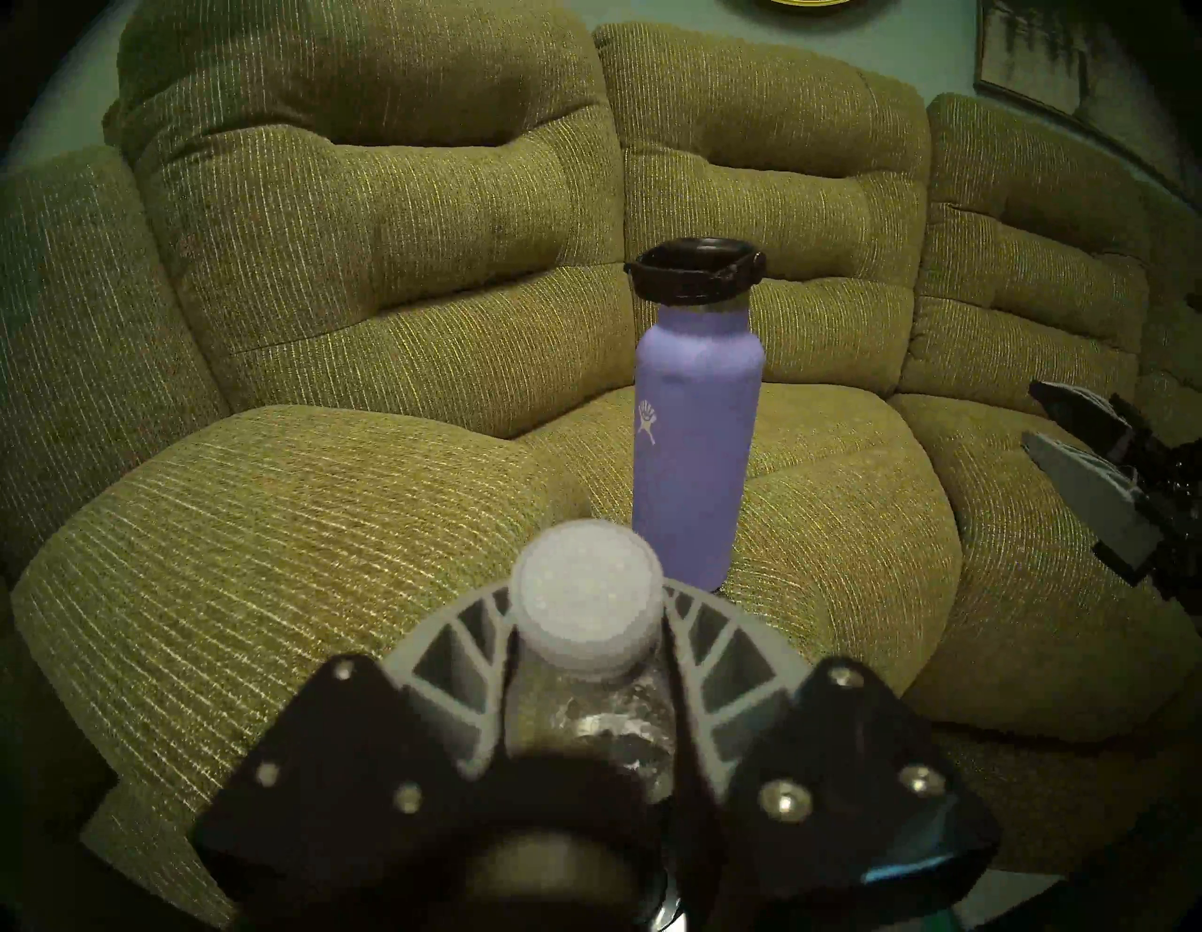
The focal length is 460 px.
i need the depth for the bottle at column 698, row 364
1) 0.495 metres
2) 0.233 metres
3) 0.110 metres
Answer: 2) 0.233 metres
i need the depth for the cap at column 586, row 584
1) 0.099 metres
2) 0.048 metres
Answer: 1) 0.099 metres
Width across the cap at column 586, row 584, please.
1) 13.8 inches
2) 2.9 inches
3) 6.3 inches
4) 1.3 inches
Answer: 4) 1.3 inches
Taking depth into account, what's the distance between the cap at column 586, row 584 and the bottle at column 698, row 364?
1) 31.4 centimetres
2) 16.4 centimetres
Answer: 2) 16.4 centimetres
